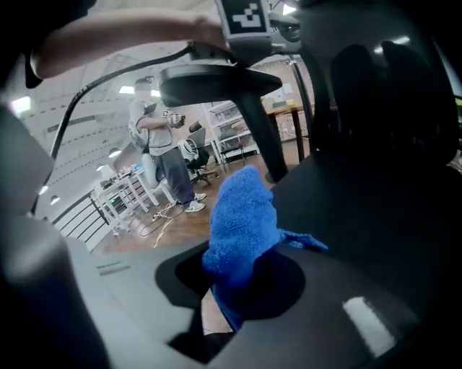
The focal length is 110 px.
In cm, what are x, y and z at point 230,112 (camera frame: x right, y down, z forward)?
(-5.5, -197.8, 274.4)

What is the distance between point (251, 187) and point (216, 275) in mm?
74

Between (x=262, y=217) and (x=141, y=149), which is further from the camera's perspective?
(x=141, y=149)

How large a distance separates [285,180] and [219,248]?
0.185 meters

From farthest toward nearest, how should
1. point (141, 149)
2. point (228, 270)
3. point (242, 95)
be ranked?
point (141, 149)
point (242, 95)
point (228, 270)

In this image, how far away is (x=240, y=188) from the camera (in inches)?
3.37

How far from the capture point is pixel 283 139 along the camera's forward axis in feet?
9.166

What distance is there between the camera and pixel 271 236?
0.077m

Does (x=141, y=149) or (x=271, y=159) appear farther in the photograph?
(x=141, y=149)

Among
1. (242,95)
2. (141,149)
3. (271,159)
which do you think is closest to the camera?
(242,95)

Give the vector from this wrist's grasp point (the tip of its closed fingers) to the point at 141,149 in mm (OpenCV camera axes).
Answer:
(-1078, -465, 937)

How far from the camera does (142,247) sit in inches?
37.19

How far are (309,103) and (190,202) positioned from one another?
1457 millimetres

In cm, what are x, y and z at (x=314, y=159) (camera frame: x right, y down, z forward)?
(21.7, -6.4, 24.8)

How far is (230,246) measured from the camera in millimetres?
70

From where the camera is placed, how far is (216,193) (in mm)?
1546

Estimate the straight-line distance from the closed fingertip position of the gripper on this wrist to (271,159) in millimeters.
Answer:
195

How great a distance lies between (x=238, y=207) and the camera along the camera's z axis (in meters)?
0.080

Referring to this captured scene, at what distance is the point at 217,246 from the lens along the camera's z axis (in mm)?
73

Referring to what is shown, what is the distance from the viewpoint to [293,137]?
2693 mm

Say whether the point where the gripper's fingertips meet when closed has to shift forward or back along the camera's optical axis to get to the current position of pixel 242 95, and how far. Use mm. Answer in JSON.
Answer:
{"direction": "forward", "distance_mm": 65}

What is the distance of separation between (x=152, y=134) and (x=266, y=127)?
1226 mm

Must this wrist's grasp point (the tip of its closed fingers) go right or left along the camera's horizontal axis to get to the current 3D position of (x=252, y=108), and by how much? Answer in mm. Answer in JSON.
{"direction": "right", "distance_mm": 45}

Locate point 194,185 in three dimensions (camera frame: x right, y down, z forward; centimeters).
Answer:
(-77.1, 4.3, 214.4)

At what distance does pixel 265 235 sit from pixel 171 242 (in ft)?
3.898

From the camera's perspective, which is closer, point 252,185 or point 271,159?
point 252,185

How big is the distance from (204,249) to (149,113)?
4.264ft
